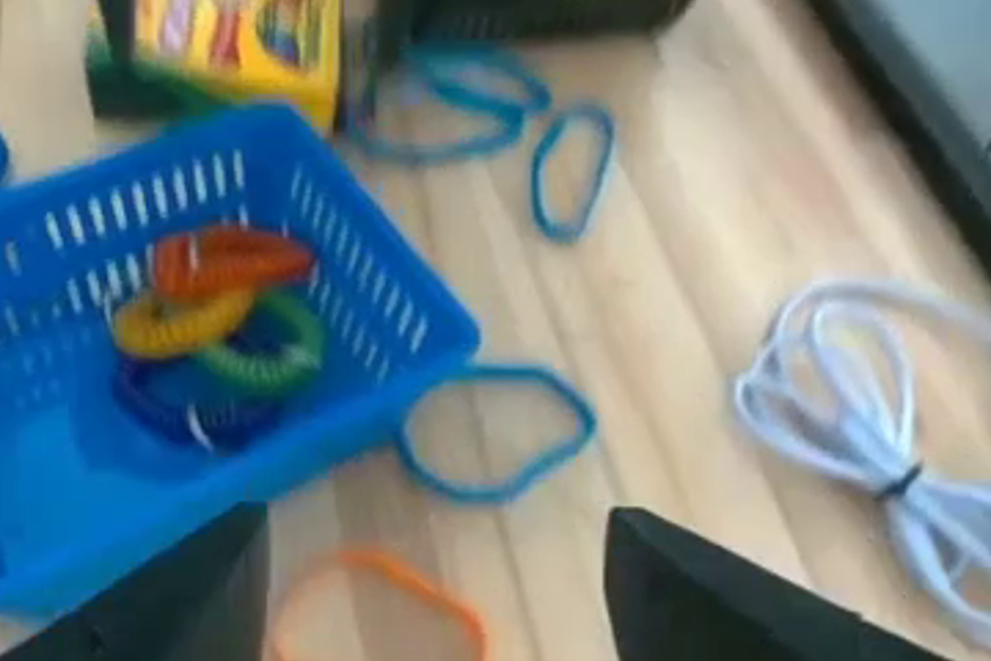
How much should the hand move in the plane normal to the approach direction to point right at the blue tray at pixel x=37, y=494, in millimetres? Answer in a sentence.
To center the blue tray at pixel x=37, y=494 on the tool axis, the gripper moves 109 mm left and 68 mm down.
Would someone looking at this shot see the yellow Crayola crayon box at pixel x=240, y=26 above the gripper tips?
Yes.
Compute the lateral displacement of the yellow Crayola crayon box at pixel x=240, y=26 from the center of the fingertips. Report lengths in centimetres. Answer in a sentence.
The off-center distance of the yellow Crayola crayon box at pixel x=240, y=26 from the gripper centerline is 6 cm left.
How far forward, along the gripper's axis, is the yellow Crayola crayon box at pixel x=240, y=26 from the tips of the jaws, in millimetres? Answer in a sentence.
Along the gripper's pointing direction, the yellow Crayola crayon box at pixel x=240, y=26 lies ahead of the fingertips by 286 mm.
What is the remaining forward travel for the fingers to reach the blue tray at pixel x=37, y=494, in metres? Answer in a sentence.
Along where the gripper points, the separation between its tips and the blue tray at pixel x=37, y=494 is 0.14 m.
